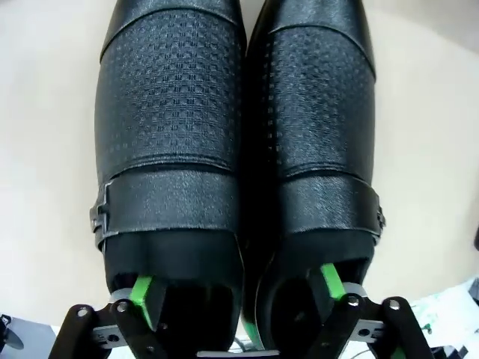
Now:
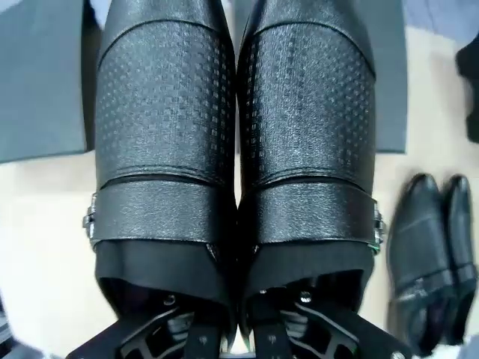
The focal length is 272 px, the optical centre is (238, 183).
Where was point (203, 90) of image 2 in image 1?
moved
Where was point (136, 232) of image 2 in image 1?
moved
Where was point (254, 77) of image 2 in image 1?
moved
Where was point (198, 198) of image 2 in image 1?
moved
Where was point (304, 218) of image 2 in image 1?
moved
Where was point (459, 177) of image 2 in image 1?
out of view
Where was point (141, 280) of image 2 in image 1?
moved
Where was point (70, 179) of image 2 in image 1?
out of view
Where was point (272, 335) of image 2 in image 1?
on the gripper
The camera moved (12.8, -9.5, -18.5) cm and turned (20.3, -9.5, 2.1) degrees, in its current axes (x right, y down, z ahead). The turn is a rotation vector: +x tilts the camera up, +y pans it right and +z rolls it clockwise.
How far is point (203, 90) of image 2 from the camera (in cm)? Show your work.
Same point in image 1: it moved, so can't triangulate
Estimated depth ~ 10.7 cm
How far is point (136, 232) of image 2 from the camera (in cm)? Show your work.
Same point in image 1: it moved, so can't triangulate
Estimated depth ~ 9.1 cm
